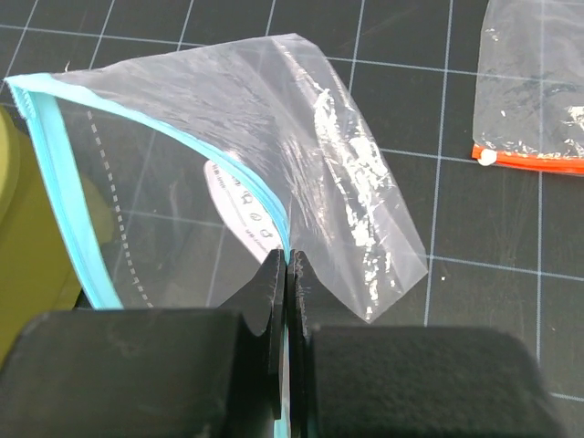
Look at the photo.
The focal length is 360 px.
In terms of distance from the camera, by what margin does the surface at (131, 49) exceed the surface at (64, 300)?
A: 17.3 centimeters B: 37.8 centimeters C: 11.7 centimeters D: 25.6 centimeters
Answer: C: 11.7 centimeters
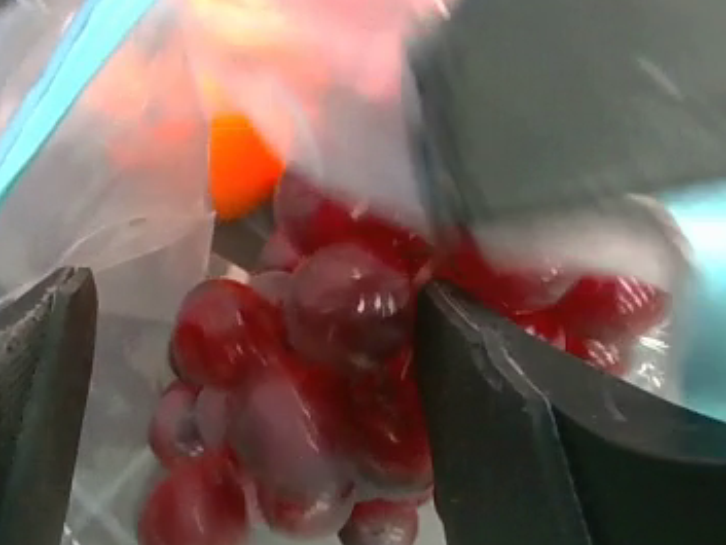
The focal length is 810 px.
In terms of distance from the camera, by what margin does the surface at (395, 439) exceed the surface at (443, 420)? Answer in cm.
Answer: 2.2 centimeters
